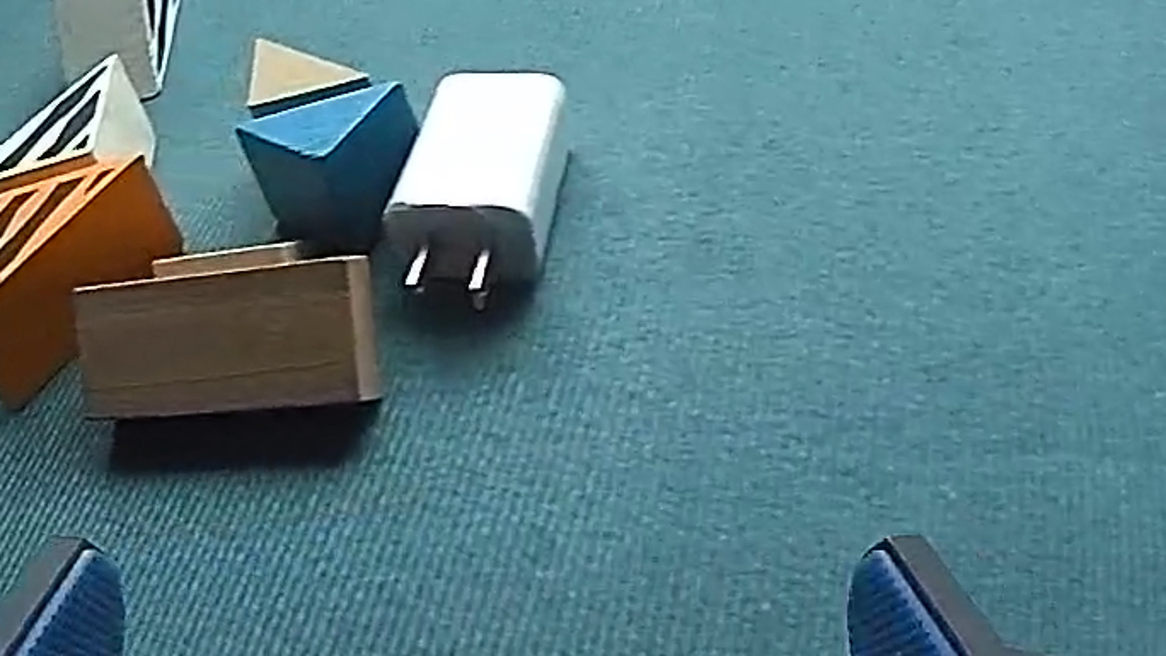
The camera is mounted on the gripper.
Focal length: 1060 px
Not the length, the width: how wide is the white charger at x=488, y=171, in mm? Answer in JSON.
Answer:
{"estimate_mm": 32}
